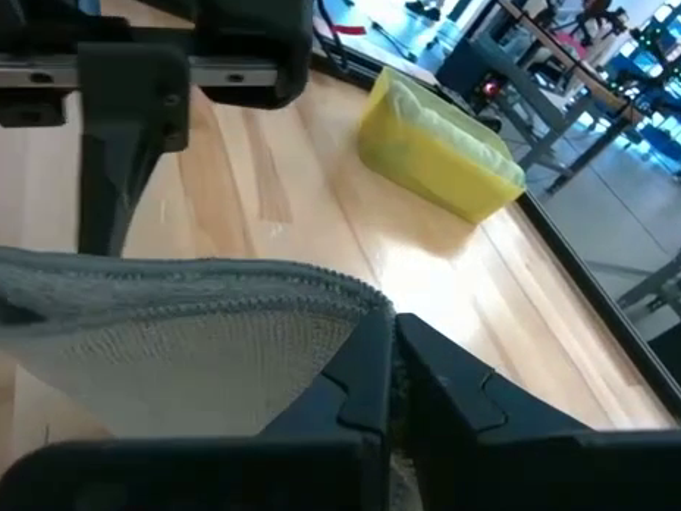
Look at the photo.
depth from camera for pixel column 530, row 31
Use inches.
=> Maybe 129.6 in.
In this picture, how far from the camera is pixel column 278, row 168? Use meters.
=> I'd say 0.411 m.
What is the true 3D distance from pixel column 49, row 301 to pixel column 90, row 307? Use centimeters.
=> It comes to 1.0 cm.
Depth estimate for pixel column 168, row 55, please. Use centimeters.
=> Depth: 14.3 cm.
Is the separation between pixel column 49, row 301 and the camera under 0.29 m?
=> Yes.
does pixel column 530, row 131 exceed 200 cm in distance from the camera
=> Yes.
